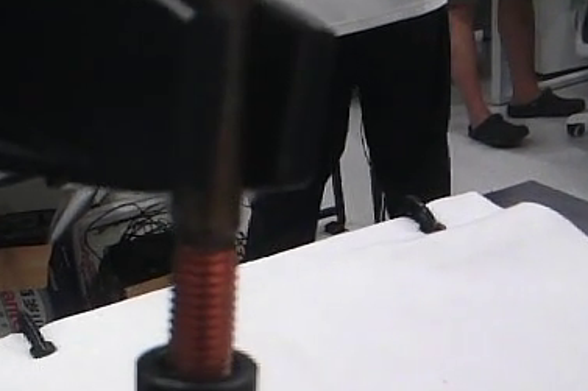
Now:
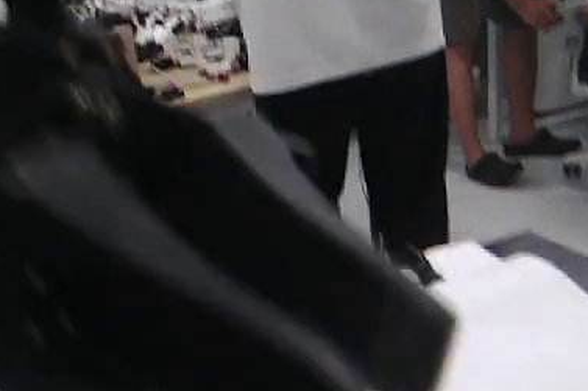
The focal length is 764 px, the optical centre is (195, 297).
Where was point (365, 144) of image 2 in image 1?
[366, 105]
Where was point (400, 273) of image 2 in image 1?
moved
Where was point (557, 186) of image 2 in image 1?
[561, 146]
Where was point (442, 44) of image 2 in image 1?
[444, 2]
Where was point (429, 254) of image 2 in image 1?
[432, 206]
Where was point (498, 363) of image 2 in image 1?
[497, 307]
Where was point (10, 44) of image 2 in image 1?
out of view
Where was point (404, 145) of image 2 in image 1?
[406, 102]
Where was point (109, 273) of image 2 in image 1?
moved
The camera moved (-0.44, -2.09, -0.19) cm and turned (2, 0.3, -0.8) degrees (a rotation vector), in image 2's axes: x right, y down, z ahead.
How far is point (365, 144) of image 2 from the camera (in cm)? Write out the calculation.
Same point in image 1: (366, 105)
Lens distortion: small
Without the rotation = (366, 105) rotated by (-2, -0.3, 0.8) degrees = (363, 136)
Shift in y = 136 − 144 = -8 px, too small to triangulate
Estimated depth ≈ 152.2 cm
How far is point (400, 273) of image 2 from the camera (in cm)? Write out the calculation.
Same point in image 1: it moved, so can't triangulate
Estimated depth ≈ 16.4 cm
